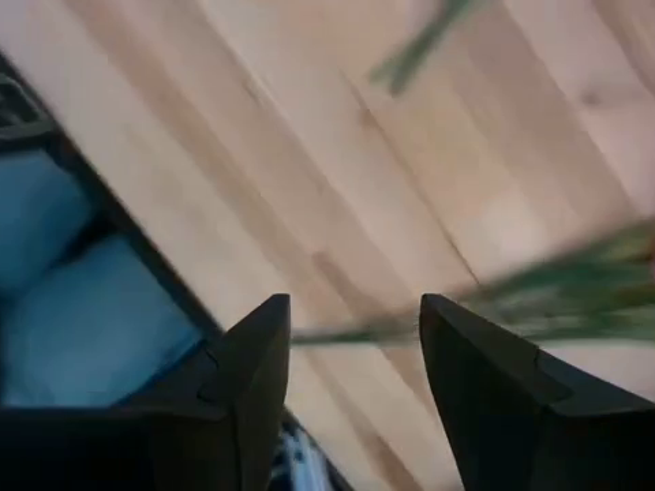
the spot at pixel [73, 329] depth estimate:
14.8 inches
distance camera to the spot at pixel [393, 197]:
10.9 inches
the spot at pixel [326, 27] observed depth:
10.0 inches
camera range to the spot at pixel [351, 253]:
11.6 inches
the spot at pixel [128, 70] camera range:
11.5 inches
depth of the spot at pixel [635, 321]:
9.7 inches
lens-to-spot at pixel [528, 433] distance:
2.5 inches
